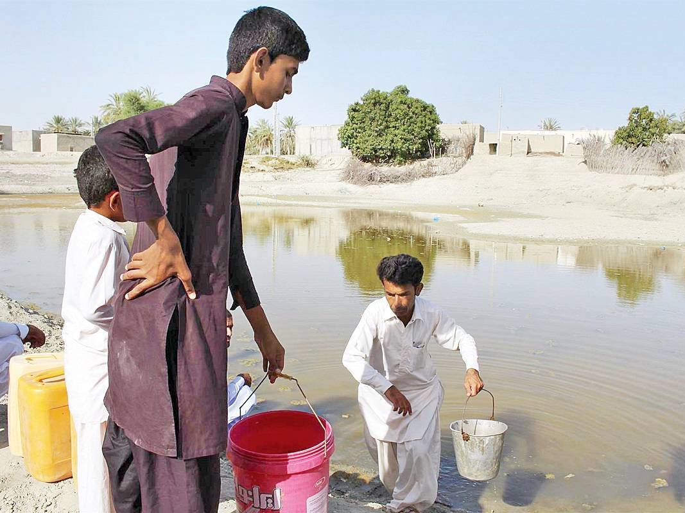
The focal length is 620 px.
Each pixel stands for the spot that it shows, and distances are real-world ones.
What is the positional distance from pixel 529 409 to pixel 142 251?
4.33 meters

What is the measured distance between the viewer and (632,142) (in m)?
32.6

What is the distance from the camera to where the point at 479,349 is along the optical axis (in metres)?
6.80

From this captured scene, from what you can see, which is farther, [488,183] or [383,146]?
[383,146]

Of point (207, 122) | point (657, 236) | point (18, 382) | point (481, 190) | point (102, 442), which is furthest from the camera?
point (481, 190)

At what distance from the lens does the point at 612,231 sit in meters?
17.0

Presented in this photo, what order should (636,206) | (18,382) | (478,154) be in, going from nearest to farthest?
(18,382) < (636,206) < (478,154)

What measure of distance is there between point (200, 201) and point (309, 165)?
41.6 meters

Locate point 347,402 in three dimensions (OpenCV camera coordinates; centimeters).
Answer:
(4, 126, 536)

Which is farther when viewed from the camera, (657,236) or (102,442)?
(657,236)

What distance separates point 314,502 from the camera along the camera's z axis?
217cm

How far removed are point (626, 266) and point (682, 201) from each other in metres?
11.3

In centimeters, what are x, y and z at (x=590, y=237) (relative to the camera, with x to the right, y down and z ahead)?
(648, -49, 1614)

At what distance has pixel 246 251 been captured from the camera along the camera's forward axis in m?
13.4

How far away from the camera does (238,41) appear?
1782mm

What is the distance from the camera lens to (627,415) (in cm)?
524

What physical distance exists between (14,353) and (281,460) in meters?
2.60

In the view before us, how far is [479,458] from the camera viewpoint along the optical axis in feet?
10.3

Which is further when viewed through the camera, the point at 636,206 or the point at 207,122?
the point at 636,206

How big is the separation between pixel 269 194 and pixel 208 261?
30881 millimetres

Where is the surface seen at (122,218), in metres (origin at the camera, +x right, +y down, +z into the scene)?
(-0.85, -0.15, 2.39)

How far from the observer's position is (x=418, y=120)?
37.3 metres

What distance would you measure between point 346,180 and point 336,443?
30814 millimetres
